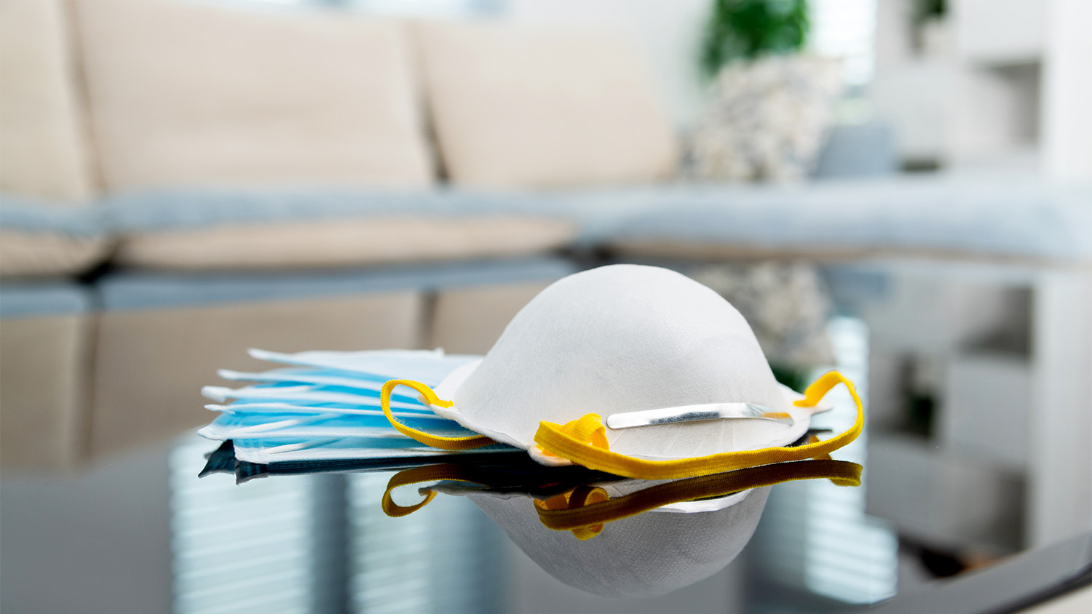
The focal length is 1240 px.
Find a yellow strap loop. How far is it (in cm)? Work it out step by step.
Position in the image: (696, 465)
Opposite edges: (541, 449), (863, 426)
Size in pixels = sqrt((863 - 541)**2 + (449 - 426)**2) = 323 px
Actual size ~ 10.9 cm
Depth = focal length * actual size / size in pixels = 1240 * 10.9 / 323 = 41.8 cm
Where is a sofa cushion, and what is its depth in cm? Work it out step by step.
Position in the image: (330, 227)
Opposite edges: (120, 230), (576, 227)
Size in pixels = sqrt((576 - 120)**2 + (230 - 227)**2) = 456 px
Actual size ~ 73.6 cm
Depth = focal length * actual size / size in pixels = 1240 * 73.6 / 456 = 200.1 cm
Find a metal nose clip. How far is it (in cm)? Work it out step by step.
Position in the image: (694, 413)
Opposite edges: (607, 417), (786, 413)
Size in pixels = sqrt((786 - 607)**2 + (417 - 413)**2) = 179 px
Actual size ~ 6.2 cm
Depth = focal length * actual size / size in pixels = 1240 * 6.2 / 179 = 42.9 cm
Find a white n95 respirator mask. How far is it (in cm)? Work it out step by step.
Position in the image: (629, 383)
Opposite edges: (386, 383), (858, 399)
Size in pixels = sqrt((858 - 386)**2 + (399 - 383)**2) = 472 px
Actual size ~ 16.9 cm
Depth = focal length * actual size / size in pixels = 1240 * 16.9 / 472 = 44.4 cm
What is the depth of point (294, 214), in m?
1.98
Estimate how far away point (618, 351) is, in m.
0.44
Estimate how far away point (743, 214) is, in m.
2.15
